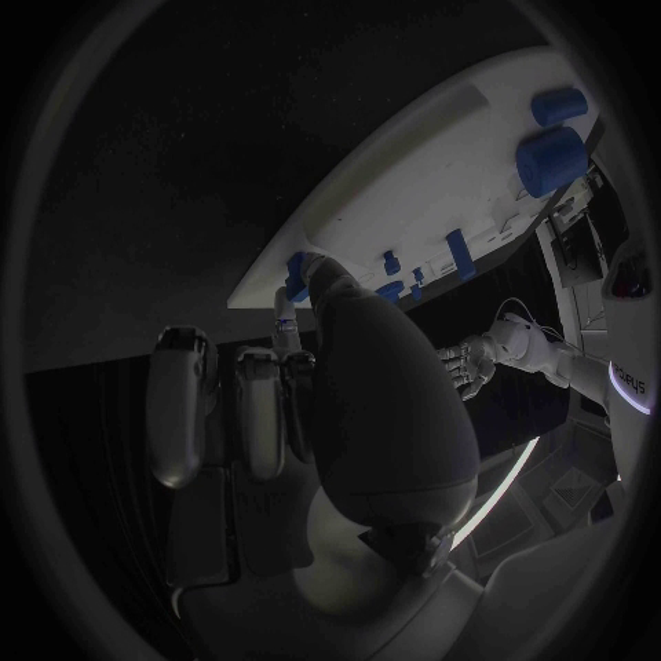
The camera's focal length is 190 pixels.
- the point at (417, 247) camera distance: 0.15 meters
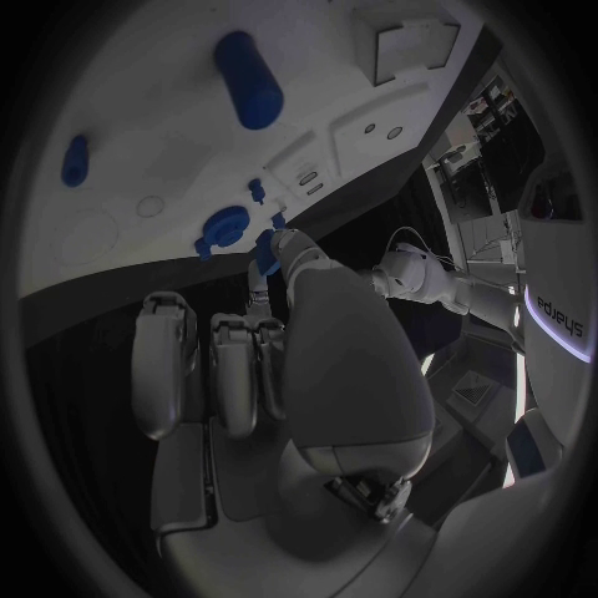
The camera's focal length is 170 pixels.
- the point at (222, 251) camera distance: 0.28 meters
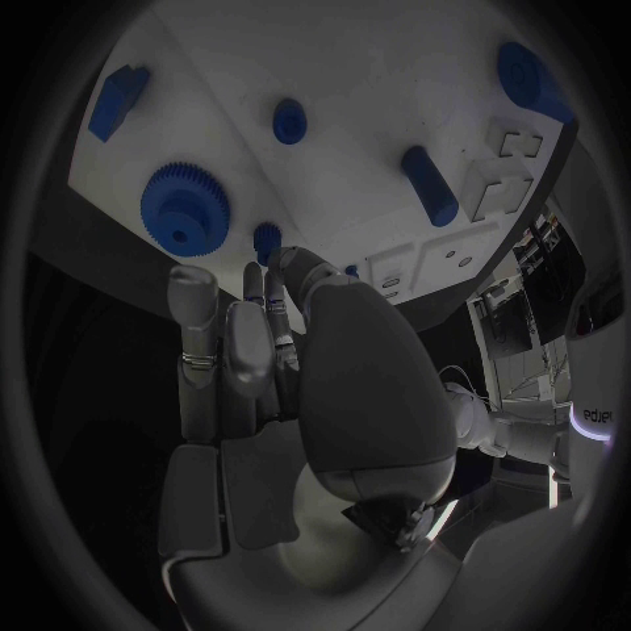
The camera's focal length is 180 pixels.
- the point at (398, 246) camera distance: 0.17 meters
